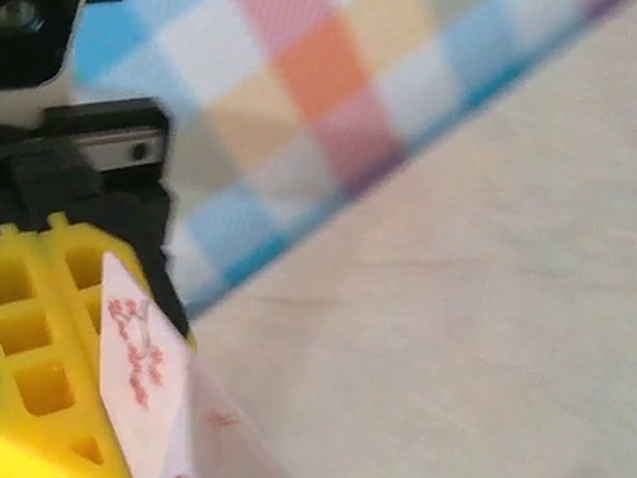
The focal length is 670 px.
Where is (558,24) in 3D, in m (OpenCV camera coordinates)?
(0.278, -0.248, 0.842)

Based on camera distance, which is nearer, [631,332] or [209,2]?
[631,332]

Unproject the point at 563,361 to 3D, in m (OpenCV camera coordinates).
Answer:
(0.171, 0.087, 0.483)

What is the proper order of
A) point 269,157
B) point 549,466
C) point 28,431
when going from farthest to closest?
point 269,157, point 549,466, point 28,431

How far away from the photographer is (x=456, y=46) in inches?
31.31

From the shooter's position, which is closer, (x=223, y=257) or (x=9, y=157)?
(x=9, y=157)

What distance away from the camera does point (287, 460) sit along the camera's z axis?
0.523m

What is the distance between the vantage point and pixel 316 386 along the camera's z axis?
56.9cm

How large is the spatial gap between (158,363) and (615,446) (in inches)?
15.58

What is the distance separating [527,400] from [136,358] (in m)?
0.413

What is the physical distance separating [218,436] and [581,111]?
657 mm

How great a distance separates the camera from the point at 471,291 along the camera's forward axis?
0.573m

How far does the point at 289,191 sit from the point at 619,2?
0.457 meters

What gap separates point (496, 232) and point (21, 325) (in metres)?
0.530

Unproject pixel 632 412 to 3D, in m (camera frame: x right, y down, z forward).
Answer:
(0.197, 0.110, 0.434)

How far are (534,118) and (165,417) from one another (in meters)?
0.665

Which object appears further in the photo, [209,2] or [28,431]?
[209,2]

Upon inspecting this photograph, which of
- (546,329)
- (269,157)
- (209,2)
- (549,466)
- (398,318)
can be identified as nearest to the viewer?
(549,466)

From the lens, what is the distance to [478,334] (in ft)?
1.753

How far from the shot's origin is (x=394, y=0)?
0.739 metres

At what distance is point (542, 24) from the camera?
0.833m

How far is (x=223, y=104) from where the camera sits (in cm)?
70.2

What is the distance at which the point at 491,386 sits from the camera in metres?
0.493
